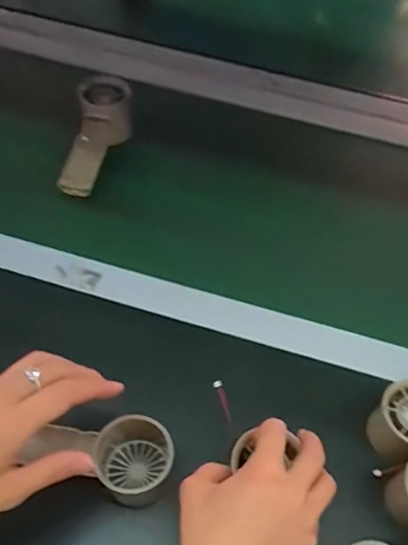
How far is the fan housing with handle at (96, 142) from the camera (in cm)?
58.1
